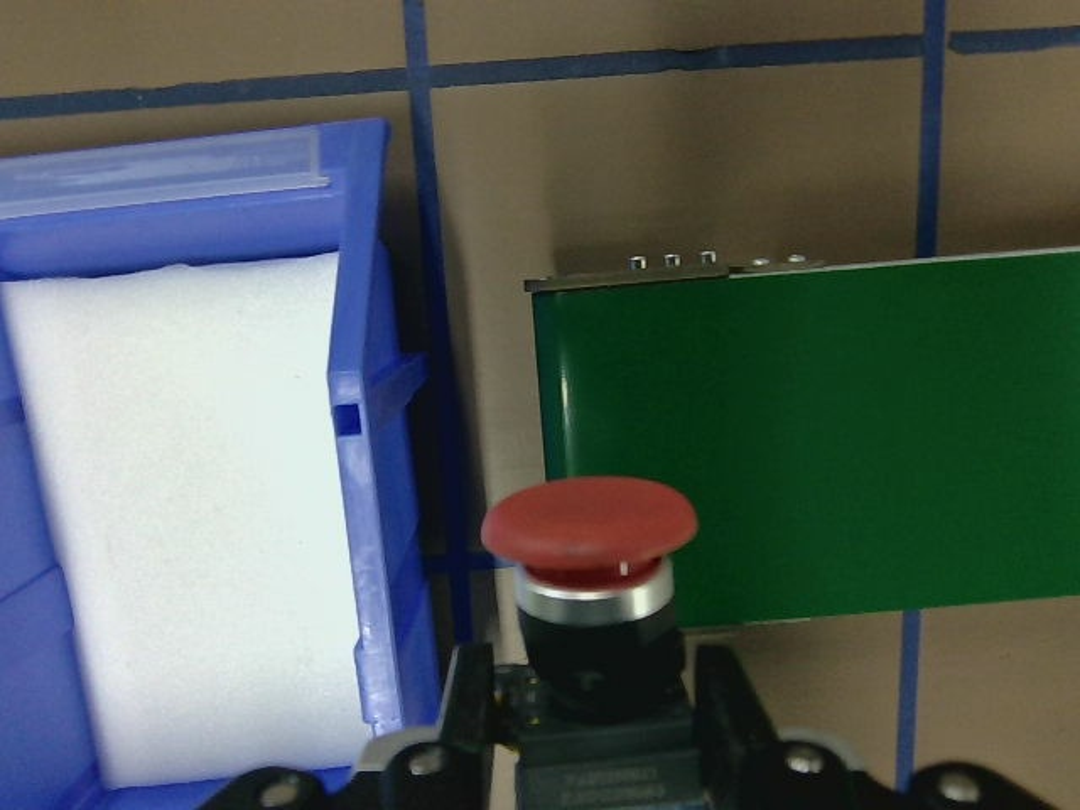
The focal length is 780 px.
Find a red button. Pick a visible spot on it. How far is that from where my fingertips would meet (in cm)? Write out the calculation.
Where the fingertips would meet: pixel (604, 688), depth ≈ 16.0 cm
Red button: pixel (583, 532), depth ≈ 15.2 cm
Ahead = object depth − fingertip depth = 15.2 − 16.0 = -0.8 cm
Right of the fingertips ≈ -0.5 cm
Down from the fingertips ≈ -3.3 cm
Straight-line distance = √(ahead² + right² + down²) = √((-0.8)² + (-0.5)² + (-3.3)²) = 3.4 cm
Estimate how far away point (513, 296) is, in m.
0.38
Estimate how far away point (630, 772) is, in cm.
13.9
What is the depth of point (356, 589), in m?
0.28
